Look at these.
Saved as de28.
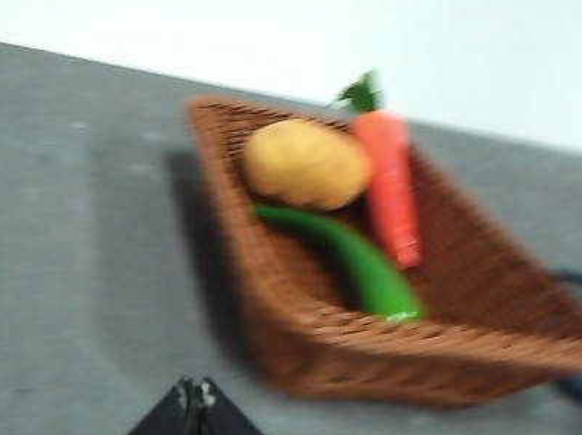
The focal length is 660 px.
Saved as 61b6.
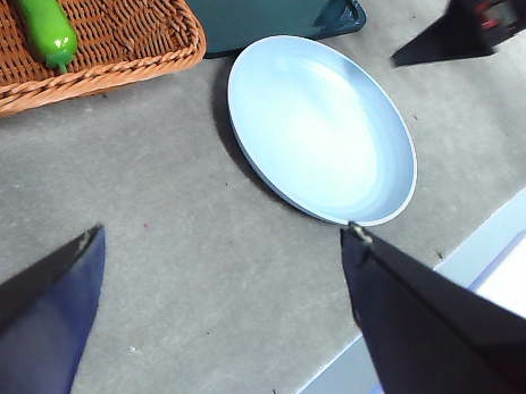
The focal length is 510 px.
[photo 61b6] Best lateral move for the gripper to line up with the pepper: left.
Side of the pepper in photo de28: right.
